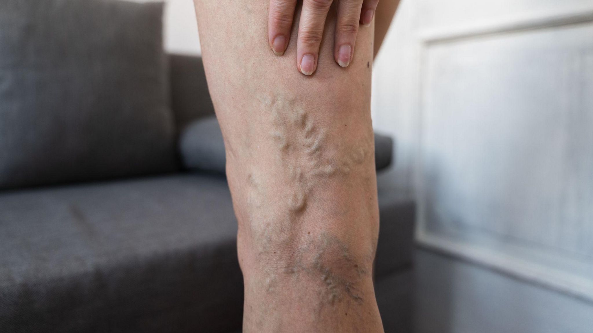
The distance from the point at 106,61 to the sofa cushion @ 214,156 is 0.309 meters.
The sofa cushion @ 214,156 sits 1.088 meters from the camera.
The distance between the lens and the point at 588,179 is 0.991 meters.
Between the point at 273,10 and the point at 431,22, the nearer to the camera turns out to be the point at 273,10.
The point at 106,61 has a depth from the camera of 1.072 meters.
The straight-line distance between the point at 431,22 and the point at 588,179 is 0.527 meters.
